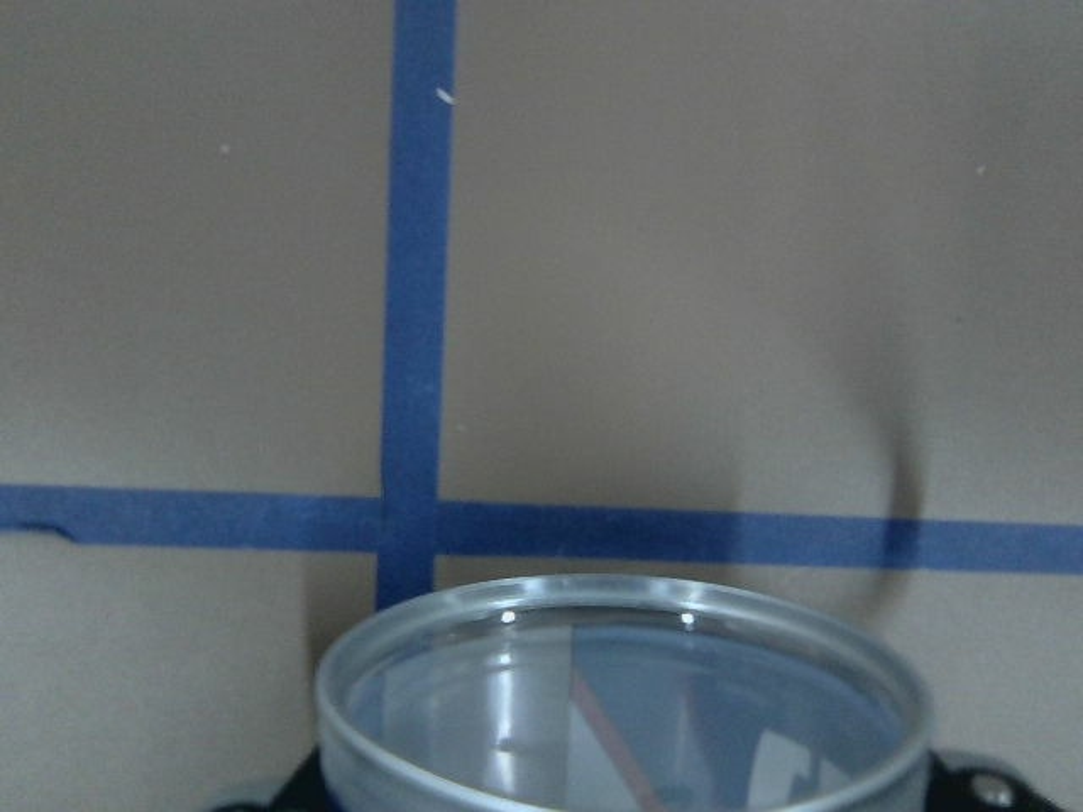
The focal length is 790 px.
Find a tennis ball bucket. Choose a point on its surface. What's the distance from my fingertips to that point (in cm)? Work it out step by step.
Where the fingertips would meet: at (603, 691), depth ≈ 16.0 cm
Tennis ball bucket: at (554, 692), depth ≈ 13.9 cm
Forward = object depth - fingertip depth = 13.9 - 16.0 = -2.1 cm
Right of the fingertips ≈ -1.0 cm
Down from the fingertips ≈ -0.8 cm
Straight-line distance = sqrt(forward^2 + right^2 + down^2) = sqrt((-2.1)^2 + (-1.0)^2 + (-0.8)^2) = 2.5 cm
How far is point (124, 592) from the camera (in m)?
0.13
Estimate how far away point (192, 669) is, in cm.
13.6
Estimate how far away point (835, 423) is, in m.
0.14
